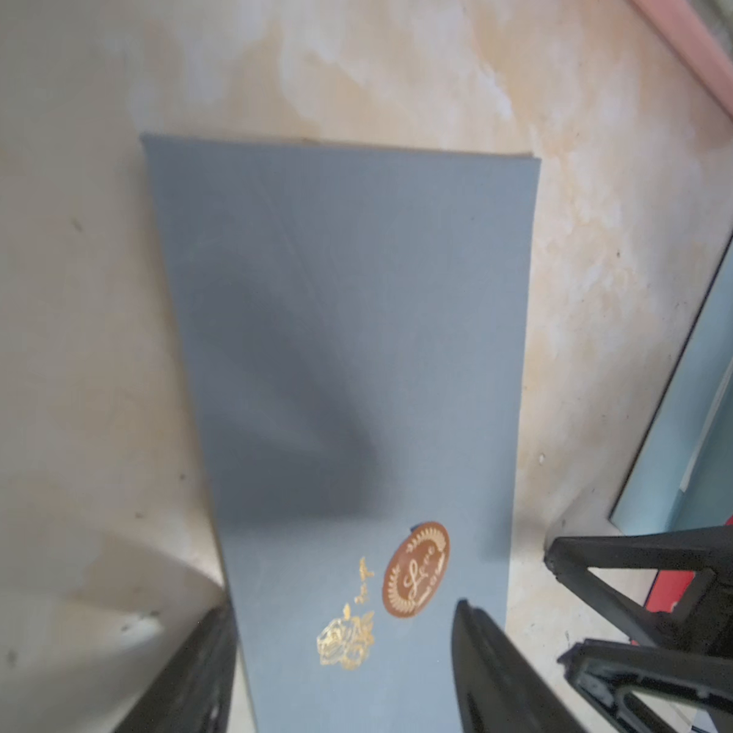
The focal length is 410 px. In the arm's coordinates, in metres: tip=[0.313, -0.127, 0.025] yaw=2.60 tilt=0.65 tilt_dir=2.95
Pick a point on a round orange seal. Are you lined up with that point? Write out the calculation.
Round orange seal: at (415, 571)
Spot straight below the gripper: (305, 587)
Gap right in the picture ≈ 0.040 m
Gap up in the picture ≈ -0.013 m, after correcting for the viewing angle (in raw pixels, the point is above the landing spot)
Picture right, in the arm's axes = (cos(yaw), sin(yaw)) = (cos(2.60), sin(2.60)) = (-0.857, 0.516)
Picture up, in the arm's axes = (-sin(yaw), cos(yaw)) = (-0.516, -0.857)
Move = gap right · picture right + gap up · picture up = 0.040 · (-0.857, 0.516) + (-0.013) · (-0.516, -0.857) = (-0.028, 0.032) m
Goal = tip + move = (0.313, -0.127) + (-0.028, 0.032) = (0.285, -0.095) m
Distance to move = √((-0.028)² + 0.032²) = 0.043 m
Lined up (within 0.02 m)? 0.043 ≥ 0.02, so no
